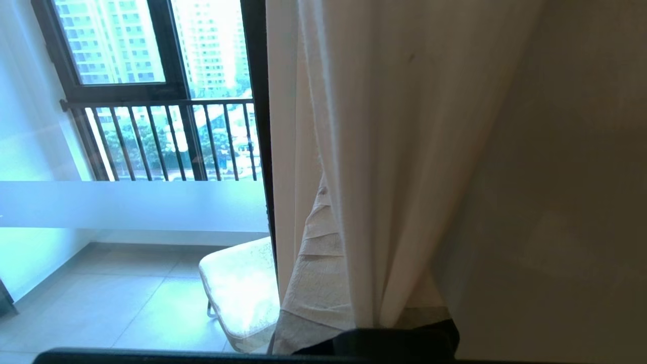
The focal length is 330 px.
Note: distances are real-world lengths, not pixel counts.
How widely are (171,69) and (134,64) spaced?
20.7cm

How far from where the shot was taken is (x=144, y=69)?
1.771 meters

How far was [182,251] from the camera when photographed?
217.7cm

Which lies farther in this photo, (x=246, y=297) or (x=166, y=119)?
(x=166, y=119)

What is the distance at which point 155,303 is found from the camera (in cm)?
178.5

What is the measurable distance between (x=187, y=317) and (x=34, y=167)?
3.972 ft

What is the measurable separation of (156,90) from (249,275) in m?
1.181

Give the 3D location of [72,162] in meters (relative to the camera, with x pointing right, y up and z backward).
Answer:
(-1.579, 0.161, -2.013)

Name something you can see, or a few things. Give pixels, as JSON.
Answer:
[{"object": "curtains", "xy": [404, 152]}]

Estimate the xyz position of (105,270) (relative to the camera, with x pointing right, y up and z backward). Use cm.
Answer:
(-139.6, -51.8, -206.1)

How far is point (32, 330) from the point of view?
1675 mm

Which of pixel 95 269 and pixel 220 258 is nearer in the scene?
pixel 220 258

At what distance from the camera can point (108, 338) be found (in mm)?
1601

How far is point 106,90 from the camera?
183.4cm

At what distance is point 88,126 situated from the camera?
1.913 m

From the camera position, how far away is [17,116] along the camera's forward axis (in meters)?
1.715

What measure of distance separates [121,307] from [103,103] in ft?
3.765
